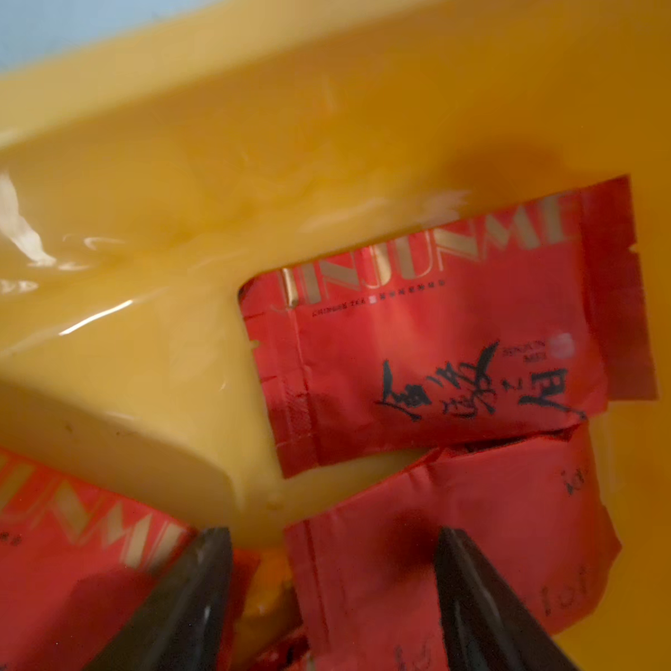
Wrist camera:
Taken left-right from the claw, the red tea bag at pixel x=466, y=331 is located 3.1 centimetres to the right.
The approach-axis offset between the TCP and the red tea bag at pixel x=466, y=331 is 2.2 centimetres.
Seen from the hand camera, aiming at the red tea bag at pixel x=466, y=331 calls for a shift up.
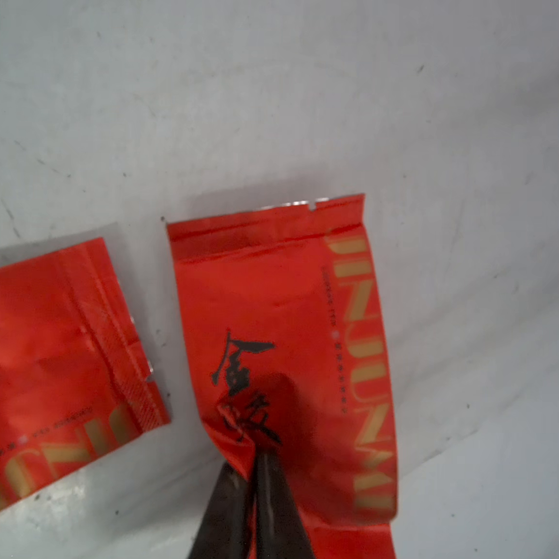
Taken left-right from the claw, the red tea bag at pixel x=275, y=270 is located 0.5 centimetres to the right.
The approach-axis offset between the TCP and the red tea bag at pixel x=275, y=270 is 2.0 centimetres.
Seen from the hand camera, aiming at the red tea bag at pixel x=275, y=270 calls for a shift up.
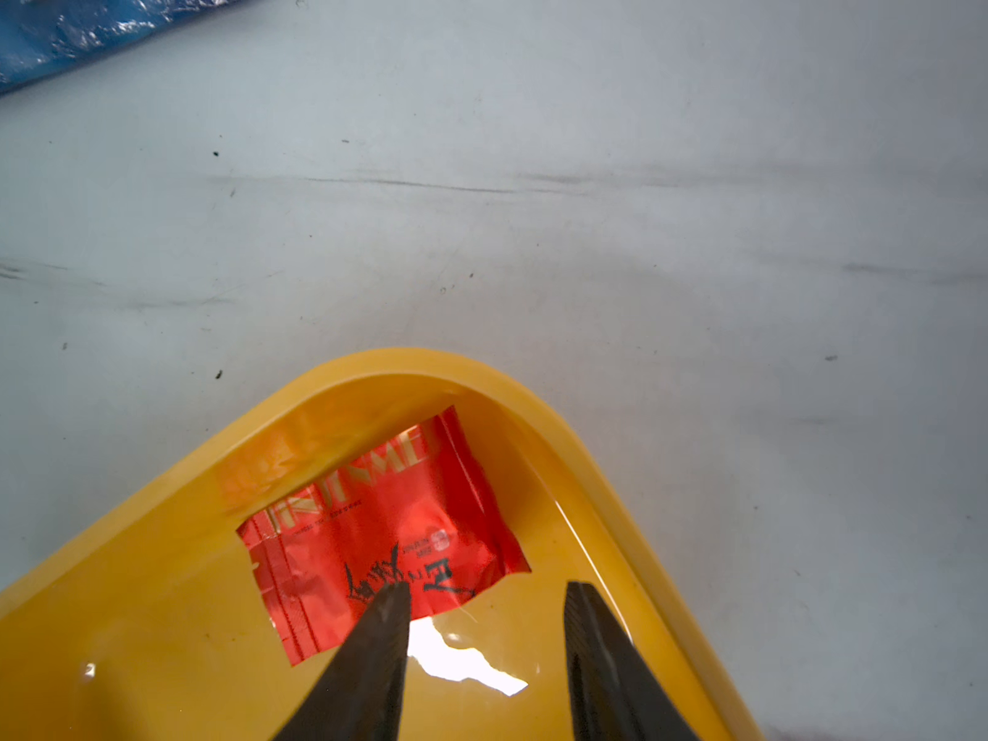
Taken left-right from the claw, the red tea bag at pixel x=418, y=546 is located 2.4 centimetres to the left.
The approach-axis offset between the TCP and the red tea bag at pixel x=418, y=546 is 3.1 centimetres.
